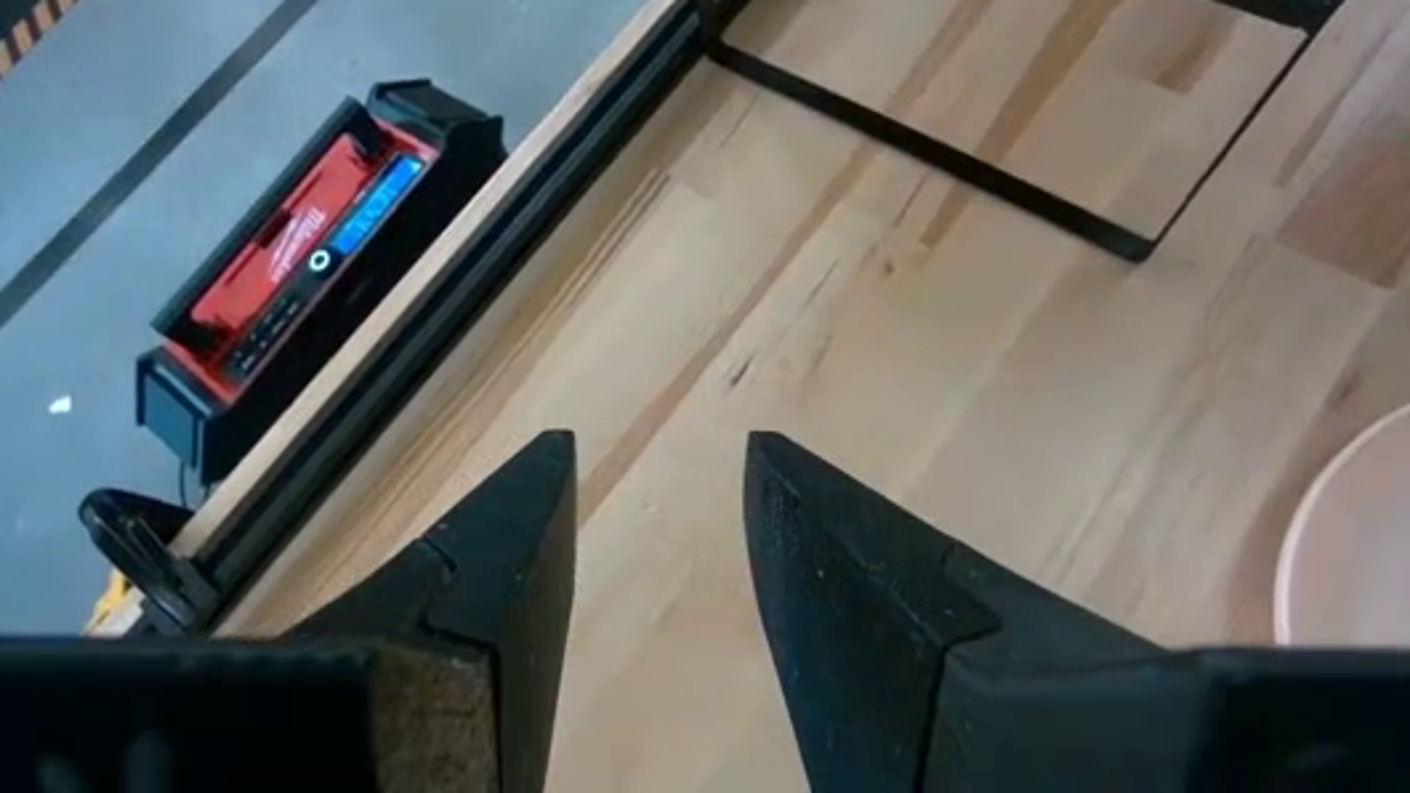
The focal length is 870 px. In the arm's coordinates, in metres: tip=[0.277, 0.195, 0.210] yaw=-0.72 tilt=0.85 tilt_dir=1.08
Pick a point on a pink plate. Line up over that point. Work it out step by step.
Pink plate: pixel (1360, 554)
Spot straight below the gripper: (782, 655)
Gap right in the picture: about 0.182 m
Gap up in the picture: about 0.024 m
Picture right, in the arm's axes = (cos(yaw), sin(yaw)) = (cos(-0.72), sin(-0.72)) = (0.752, -0.659)
Picture up, in the arm's axes = (-sin(yaw), cos(yaw)) = (0.659, 0.752)
Move = gap right * picture right + gap up * picture up = 0.182 * (0.752, -0.659) + 0.024 * (0.659, 0.752) = (0.153, -0.102) m
Target = tip + move = (0.277, 0.195) + (0.153, -0.102) = (0.430, 0.093) m
Distance to move = sqrt(0.153^2 + (-0.102)^2) = 0.184 m
Lined up already (within 0.02 m)? 0.184 >= 0.02, so no
